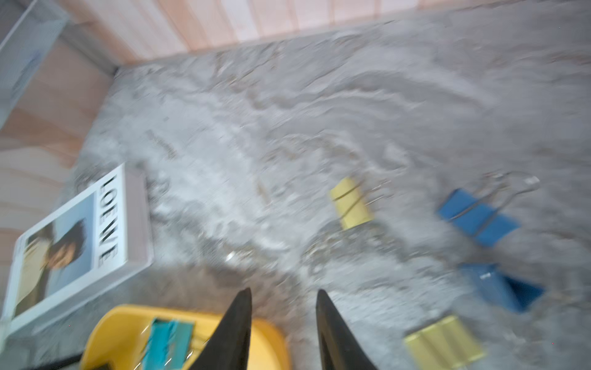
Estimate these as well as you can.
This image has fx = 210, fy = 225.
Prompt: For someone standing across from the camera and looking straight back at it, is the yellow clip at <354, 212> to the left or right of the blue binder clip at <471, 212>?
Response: Right

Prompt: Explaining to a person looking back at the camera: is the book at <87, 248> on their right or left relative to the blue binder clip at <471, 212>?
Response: Right

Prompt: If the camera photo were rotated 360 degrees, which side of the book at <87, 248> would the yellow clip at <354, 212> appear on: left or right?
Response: Right

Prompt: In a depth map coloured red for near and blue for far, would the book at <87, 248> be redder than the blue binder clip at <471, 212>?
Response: No

